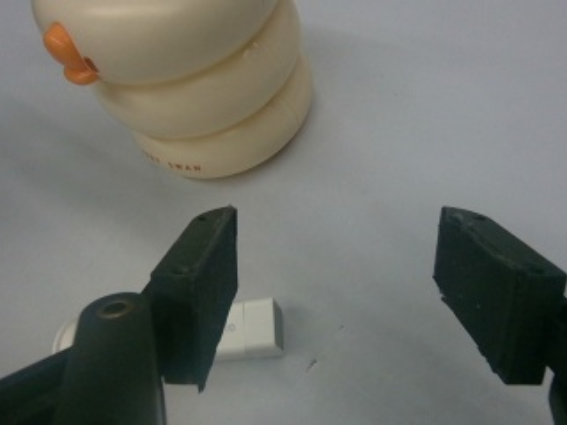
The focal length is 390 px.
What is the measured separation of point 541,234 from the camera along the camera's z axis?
0.15 m

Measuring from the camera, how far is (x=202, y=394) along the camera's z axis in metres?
0.15

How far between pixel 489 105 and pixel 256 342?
16.1cm

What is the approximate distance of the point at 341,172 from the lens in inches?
7.51

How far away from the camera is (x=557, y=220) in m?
0.15

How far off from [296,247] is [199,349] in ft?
0.35

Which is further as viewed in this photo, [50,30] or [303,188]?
[303,188]

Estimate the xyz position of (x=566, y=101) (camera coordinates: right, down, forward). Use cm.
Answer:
(13.8, -5.4, 18.0)

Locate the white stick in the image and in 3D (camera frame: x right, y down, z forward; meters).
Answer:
[254,326], at (-0.011, 0.042, 0.142)

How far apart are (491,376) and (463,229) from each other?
0.08 metres

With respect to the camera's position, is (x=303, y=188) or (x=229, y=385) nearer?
(x=229, y=385)

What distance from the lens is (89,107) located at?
268 millimetres

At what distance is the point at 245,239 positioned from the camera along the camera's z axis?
0.607 feet

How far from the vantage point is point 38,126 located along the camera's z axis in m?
0.27

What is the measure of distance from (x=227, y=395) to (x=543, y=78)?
213mm

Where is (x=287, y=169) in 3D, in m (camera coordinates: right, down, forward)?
(0.003, -0.022, 0.200)

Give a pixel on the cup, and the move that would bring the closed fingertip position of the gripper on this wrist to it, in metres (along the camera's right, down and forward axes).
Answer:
(185, 80), offset (-0.052, -0.059, 0.037)

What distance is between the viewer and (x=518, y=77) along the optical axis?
0.637 ft

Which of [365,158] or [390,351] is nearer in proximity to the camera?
[390,351]
